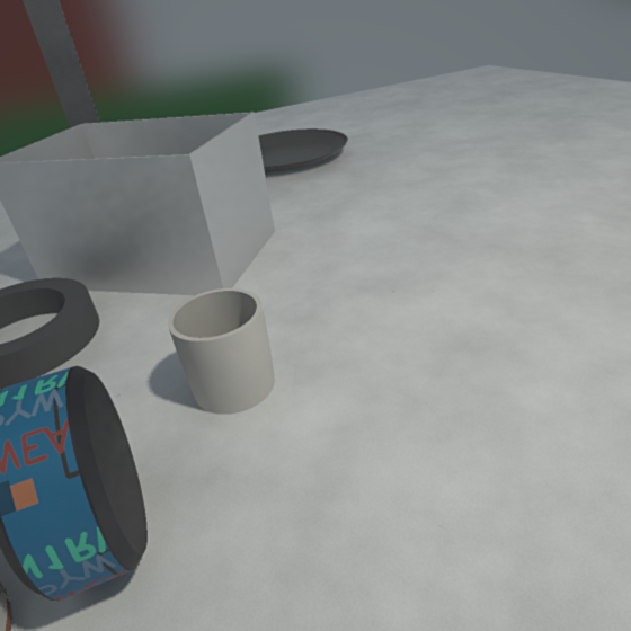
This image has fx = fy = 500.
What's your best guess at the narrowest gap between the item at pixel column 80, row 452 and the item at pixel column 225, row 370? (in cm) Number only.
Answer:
4.3
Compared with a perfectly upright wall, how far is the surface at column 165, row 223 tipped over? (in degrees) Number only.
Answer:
0
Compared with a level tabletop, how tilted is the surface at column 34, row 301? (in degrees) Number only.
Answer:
90
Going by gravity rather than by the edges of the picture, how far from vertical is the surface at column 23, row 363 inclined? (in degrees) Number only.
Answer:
0
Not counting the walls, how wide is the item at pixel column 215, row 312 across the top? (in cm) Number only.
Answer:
4.6
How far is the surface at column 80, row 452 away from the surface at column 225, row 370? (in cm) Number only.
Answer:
10.3
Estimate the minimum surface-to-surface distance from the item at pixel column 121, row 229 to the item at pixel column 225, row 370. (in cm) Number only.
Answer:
8.4
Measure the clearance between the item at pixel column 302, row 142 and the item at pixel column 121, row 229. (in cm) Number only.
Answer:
15.0
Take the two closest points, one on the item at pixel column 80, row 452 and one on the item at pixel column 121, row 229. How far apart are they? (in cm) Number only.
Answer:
16.2
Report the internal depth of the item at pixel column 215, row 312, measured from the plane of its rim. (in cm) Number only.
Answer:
5.1
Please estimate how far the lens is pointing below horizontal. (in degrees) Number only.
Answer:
33
